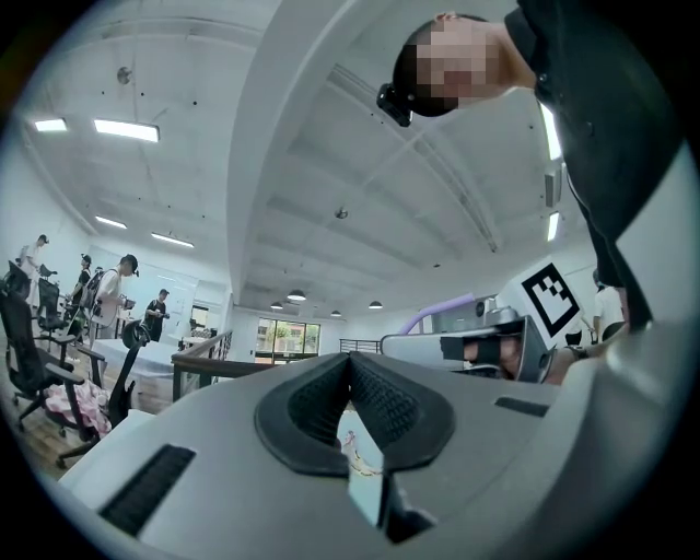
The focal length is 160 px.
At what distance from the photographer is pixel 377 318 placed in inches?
286.32

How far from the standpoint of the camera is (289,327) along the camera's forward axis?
7408mm

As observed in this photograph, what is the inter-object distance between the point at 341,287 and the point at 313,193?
484.3cm

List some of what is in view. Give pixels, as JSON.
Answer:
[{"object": "straw", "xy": [430, 310]}]

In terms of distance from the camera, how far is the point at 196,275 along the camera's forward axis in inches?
154.10

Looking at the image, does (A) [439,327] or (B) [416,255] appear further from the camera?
(A) [439,327]

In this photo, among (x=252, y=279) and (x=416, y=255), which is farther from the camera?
(x=252, y=279)

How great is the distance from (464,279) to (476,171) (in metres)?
3.960

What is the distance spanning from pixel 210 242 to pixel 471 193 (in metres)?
6.820

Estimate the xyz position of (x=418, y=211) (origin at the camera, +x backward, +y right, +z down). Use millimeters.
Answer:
(-3304, 1530, -1424)

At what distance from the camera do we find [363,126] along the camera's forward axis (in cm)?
175.3

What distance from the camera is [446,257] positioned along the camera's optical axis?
16.877 feet

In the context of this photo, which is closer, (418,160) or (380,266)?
(418,160)

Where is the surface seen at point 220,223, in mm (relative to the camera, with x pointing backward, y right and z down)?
(-3617, -3389, -1409)

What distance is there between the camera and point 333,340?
7.510 meters

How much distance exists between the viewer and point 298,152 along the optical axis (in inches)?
83.52

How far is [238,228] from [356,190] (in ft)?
6.965

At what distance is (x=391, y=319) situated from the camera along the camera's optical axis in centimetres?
687.6
